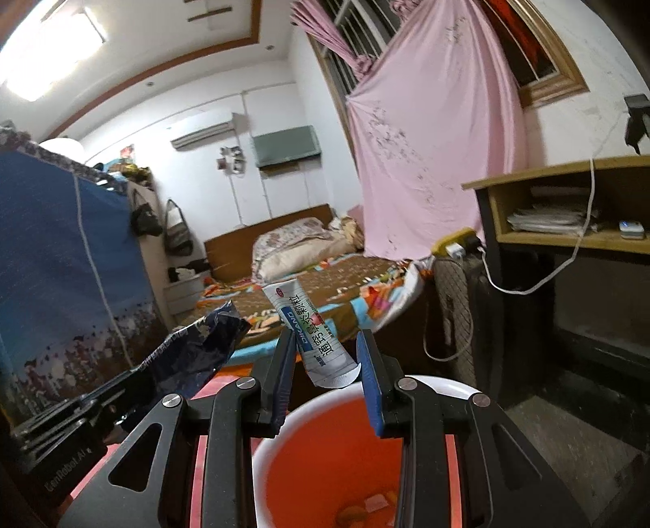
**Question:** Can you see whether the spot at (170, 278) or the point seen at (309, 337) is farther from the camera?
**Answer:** the spot at (170, 278)

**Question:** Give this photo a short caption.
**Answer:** Gripper holding a tube above a bin

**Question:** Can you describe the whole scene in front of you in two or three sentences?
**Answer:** I'm in a bedroom with white walls, a wall-mounted air conditioner, a bed with patterned bedding, and a window covered by a hanging cloth. In front of me, a white tube with coloured printing is at my gripper's fingers, above a bin with an orange-red inside. A wooden desk with papers on its shelf stands on the right, and a blue cloth with a printed border hangs on the left.

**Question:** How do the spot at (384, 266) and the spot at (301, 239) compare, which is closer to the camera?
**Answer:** the spot at (384, 266)

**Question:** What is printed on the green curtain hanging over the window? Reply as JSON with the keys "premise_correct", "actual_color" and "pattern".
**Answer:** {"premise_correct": false, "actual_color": "pink", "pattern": "floral sprigs"}

